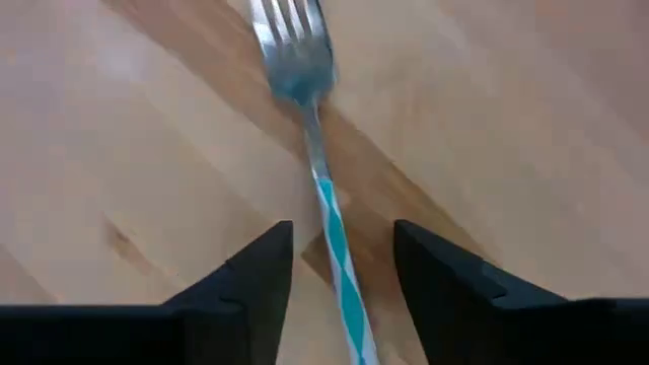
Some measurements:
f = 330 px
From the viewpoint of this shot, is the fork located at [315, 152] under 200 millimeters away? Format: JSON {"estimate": true}
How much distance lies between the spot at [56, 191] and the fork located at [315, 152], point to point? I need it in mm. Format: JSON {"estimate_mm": 110}
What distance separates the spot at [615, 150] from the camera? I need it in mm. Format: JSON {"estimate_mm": 101}
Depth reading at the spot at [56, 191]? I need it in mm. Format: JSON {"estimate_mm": 135}
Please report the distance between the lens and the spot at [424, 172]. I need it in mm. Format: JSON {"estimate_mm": 110}
